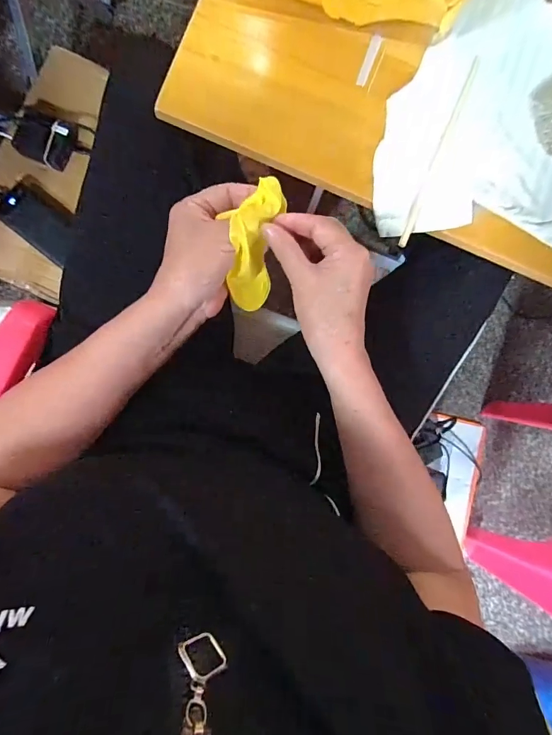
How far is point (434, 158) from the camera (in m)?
0.406
